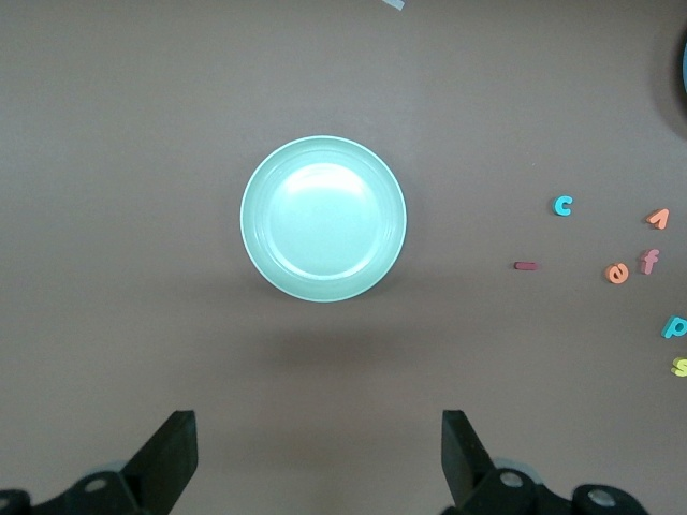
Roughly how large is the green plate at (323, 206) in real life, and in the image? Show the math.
Real span ~ 19.8 cm
Edge pixels: (264, 160), (382, 277)
Span in pixels = sqrt((382 - 264)**2 + (277 - 160)**2) = 166 px
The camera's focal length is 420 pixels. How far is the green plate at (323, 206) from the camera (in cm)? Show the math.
Depth = focal length * real span / span in pixels = 420 * 19.8 / 166 = 50.1 cm
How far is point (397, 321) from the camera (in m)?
0.543
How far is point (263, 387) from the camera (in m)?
0.551
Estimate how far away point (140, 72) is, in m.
0.488
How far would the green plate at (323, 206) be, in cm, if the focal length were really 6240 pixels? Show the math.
Depth = focal length * real span / span in pixels = 6240 * 19.8 / 166 = 744.3 cm
